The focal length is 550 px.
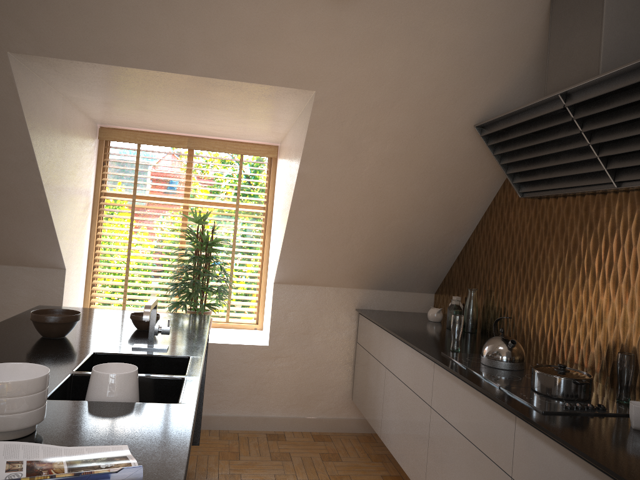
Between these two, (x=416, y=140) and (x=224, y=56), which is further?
(x=416, y=140)

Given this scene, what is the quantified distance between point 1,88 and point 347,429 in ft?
10.5

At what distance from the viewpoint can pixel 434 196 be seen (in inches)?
136

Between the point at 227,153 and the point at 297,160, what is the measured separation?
159cm

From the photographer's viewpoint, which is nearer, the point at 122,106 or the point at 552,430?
the point at 552,430

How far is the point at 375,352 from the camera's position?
3.66 meters

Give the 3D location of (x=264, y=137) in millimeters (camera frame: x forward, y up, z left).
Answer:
(4348, 622, 439)

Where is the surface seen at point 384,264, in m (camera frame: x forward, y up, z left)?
(3.98, -0.35, -0.47)

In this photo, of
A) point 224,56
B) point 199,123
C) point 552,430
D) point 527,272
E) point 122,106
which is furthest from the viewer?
point 199,123

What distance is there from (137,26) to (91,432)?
179 centimetres

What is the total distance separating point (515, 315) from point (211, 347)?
2131 millimetres

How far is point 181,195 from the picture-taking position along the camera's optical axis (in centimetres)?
465

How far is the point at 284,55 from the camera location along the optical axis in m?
2.65

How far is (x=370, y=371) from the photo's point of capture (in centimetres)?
374

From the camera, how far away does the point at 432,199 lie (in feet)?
11.4

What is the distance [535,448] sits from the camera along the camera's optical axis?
1.79 m

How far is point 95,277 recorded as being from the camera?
440cm

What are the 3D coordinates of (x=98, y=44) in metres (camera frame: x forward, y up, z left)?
(2.56, 0.79, 1.02)

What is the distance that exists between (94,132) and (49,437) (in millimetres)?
3369

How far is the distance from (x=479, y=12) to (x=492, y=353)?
61.0 inches

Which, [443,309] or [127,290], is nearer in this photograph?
[443,309]

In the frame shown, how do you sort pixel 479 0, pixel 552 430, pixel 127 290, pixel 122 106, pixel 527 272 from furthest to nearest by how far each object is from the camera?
pixel 127 290, pixel 122 106, pixel 527 272, pixel 479 0, pixel 552 430

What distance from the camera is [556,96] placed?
2.30 m
